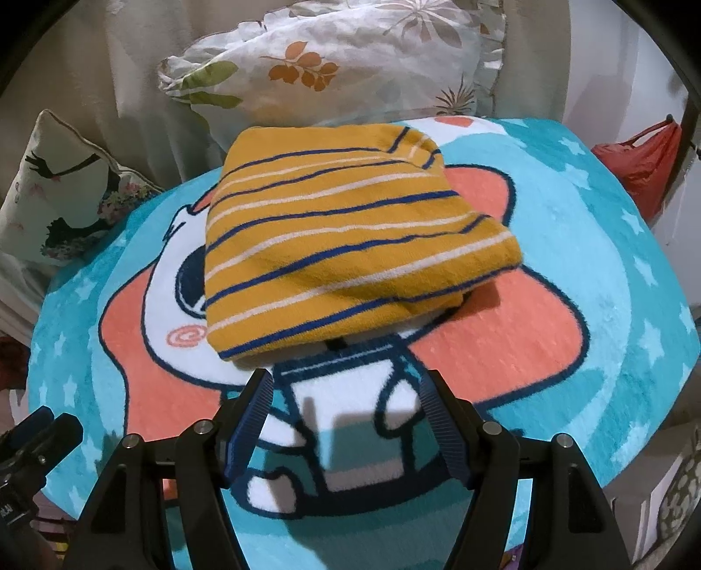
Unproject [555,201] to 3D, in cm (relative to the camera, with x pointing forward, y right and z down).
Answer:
(22.3, 23.9, -11.3)

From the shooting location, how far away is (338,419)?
0.552 ft

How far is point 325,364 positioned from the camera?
187 mm

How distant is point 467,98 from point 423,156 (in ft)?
0.765

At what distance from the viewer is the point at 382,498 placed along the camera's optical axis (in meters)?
0.139

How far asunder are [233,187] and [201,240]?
96mm

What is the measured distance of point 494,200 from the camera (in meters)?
0.234

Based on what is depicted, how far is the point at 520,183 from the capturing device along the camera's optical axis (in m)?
0.240

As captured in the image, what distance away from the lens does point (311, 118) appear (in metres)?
0.304

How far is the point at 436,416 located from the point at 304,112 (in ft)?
1.212

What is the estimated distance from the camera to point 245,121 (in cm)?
29.1

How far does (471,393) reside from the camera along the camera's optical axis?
16.2 cm

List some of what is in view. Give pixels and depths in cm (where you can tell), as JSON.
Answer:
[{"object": "folded garment", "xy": [351, 259], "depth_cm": 15.4}, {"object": "turquoise cartoon rug", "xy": [605, 307]}, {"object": "red bag", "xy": [644, 158]}]

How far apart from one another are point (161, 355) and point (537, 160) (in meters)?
0.498

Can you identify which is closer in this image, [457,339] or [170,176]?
[457,339]

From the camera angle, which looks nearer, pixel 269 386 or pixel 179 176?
pixel 269 386

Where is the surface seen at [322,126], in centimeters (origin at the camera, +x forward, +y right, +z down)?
(31.9, -3.3, -24.5)
